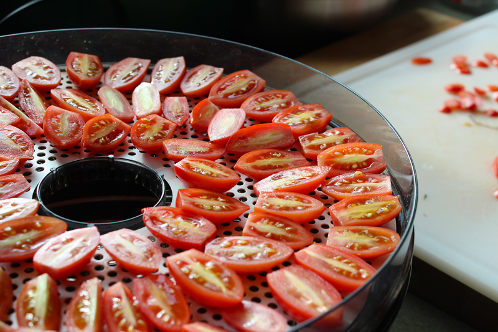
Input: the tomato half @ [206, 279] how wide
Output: 2.2 centimeters or so.
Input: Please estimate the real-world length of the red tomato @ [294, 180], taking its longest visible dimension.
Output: Probably 4.4 centimeters.
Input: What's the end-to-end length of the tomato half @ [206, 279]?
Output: 4.2 centimeters end to end.
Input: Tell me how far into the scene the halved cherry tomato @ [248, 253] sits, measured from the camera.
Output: That's 36.1 centimeters.
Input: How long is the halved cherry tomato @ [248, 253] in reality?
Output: That's around 4.4 centimeters.
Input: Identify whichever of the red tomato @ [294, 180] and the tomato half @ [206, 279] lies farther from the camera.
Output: That would be the red tomato.
